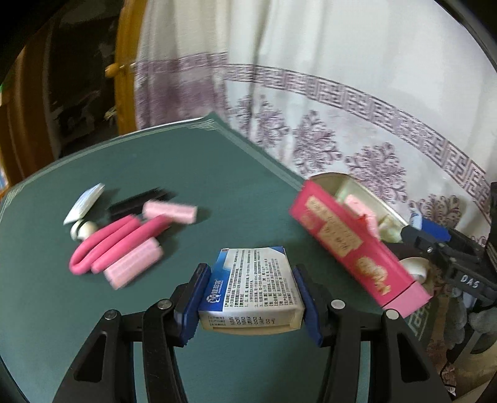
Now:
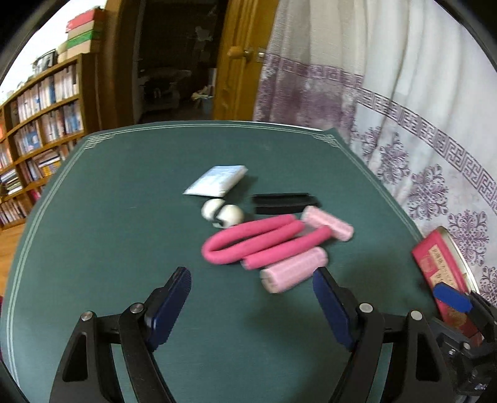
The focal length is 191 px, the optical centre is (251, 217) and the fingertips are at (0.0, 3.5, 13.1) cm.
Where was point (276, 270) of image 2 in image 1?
[111, 268]
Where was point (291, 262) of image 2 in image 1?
[124, 258]
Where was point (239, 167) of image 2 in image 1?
[97, 185]
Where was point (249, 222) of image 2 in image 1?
[96, 232]
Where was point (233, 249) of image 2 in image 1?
[85, 259]
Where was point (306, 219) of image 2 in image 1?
[146, 214]
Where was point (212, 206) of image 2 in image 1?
[75, 228]
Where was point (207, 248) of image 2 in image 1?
[71, 263]
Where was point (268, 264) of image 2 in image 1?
[108, 265]
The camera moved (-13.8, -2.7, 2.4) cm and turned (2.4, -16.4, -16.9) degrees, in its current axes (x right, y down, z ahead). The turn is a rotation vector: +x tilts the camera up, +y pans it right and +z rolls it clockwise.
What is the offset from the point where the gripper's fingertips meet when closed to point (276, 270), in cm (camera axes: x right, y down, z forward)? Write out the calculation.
In image 1: (111, 268)
Lens distortion: too large to triangulate
Depth by eye ≈ 17.7 cm
Right of the camera ≈ 2.4 cm
Down from the camera ≈ 5.1 cm
Offset = (right, down, depth) - fingertips = (2.4, 5.1, 17.7) - (0.0, 3.5, 13.1) = (2.4, 1.6, 4.6) cm
Would the fingertips close on that exact spot? no
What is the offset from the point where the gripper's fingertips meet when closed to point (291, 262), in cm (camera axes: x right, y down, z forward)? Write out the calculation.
In image 1: (124, 258)
Lens distortion: too large to triangulate
Depth by eye ≈ 18.8 cm
Right of the camera ≈ 4.1 cm
Down from the camera ≈ 4.5 cm
Offset = (right, down, depth) - fingertips = (4.1, 4.5, 18.8) - (0.0, 3.5, 13.1) = (4.1, 1.0, 5.7) cm
Would the fingertips close on that exact spot? no
